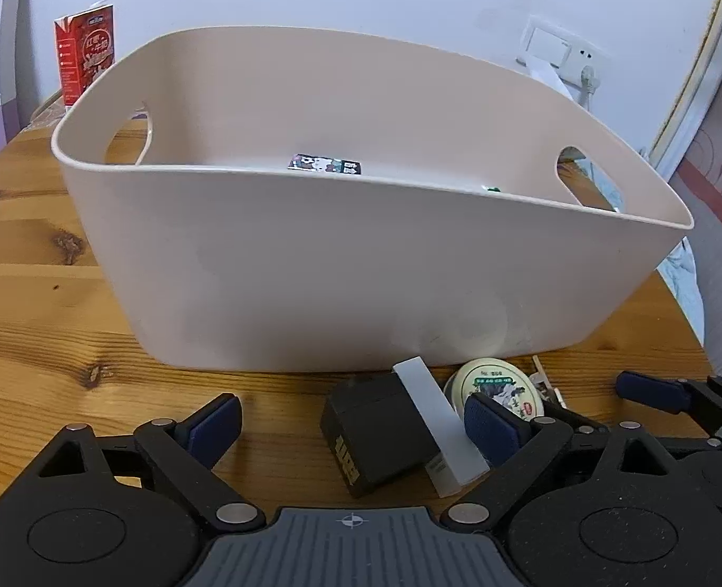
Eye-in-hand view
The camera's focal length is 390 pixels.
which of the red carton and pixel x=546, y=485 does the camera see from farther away the red carton
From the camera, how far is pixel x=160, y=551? 5 centimeters
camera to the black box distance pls 14 centimeters
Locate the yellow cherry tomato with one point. I don't see the yellow cherry tomato anywhere in the frame.
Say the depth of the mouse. I don't see a mouse.
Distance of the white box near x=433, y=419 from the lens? 15 centimeters
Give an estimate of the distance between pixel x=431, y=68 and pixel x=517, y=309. 20 centimeters
